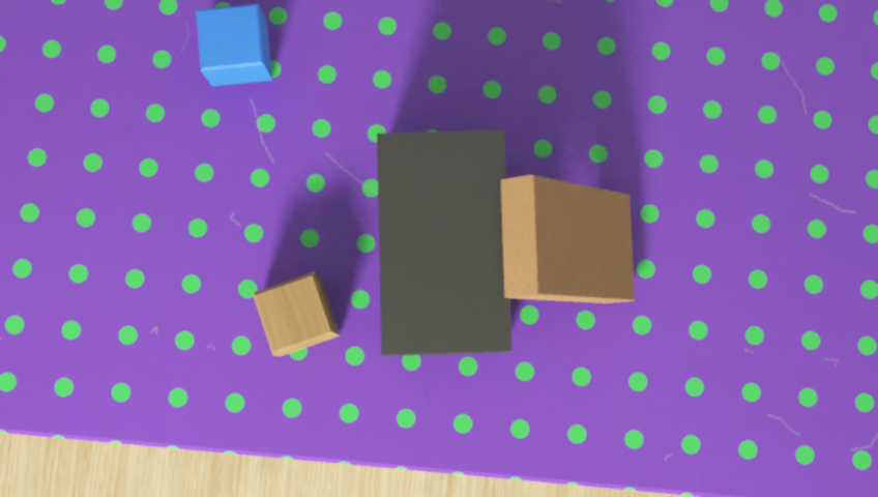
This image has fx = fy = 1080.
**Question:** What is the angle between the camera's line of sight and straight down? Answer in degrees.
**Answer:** 6

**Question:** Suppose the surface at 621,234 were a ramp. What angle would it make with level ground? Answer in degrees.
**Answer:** 49

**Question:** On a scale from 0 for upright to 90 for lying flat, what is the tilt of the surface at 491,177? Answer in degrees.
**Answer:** 90

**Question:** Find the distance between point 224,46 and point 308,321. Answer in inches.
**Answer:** 4.8

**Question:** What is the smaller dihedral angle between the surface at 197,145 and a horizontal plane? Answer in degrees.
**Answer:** 0

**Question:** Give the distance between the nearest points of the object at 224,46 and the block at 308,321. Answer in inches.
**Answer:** 3.6

